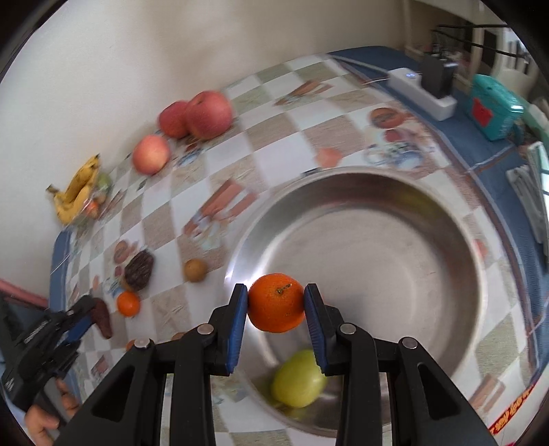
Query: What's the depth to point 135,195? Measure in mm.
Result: ~313 millimeters
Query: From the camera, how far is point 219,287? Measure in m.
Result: ~0.208 meters
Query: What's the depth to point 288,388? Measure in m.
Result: ~0.122 meters
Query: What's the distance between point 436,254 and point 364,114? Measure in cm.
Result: ~18.7 centimeters
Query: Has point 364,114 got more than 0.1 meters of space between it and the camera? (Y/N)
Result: Y
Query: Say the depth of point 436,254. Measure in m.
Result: ~0.149 meters
